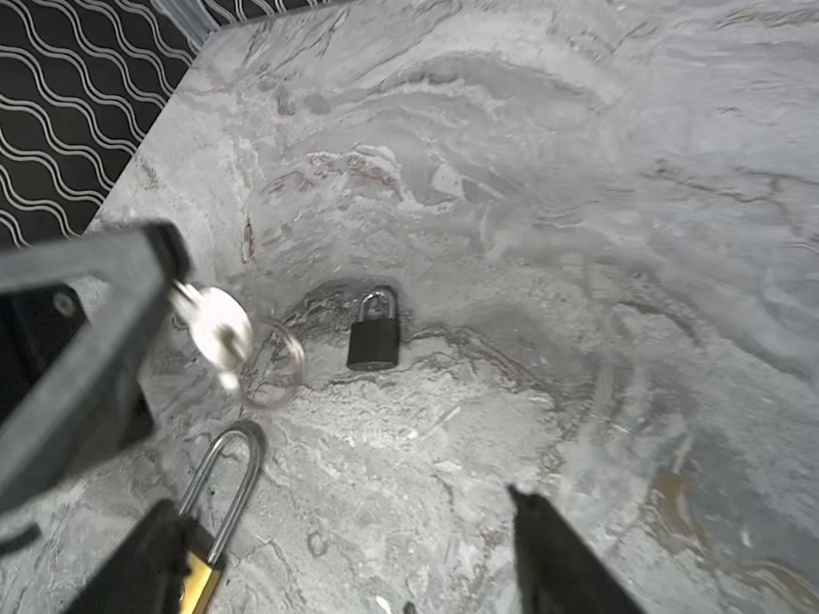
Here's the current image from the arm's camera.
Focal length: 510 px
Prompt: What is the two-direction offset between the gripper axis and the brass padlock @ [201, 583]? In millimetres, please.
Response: Left 83 millimetres, down 216 millimetres.

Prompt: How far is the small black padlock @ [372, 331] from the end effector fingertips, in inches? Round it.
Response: 9 inches.

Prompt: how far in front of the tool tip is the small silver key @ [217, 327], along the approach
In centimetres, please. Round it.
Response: 4 centimetres.

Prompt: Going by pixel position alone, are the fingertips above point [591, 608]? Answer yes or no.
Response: Yes.

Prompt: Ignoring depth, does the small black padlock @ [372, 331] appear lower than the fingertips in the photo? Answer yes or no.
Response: No.

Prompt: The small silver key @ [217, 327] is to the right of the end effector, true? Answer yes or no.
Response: No.

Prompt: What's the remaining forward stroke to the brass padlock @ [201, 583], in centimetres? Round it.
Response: 12 centimetres.

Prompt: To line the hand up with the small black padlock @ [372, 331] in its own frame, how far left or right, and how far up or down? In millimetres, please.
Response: Right 19 millimetres, down 112 millimetres.

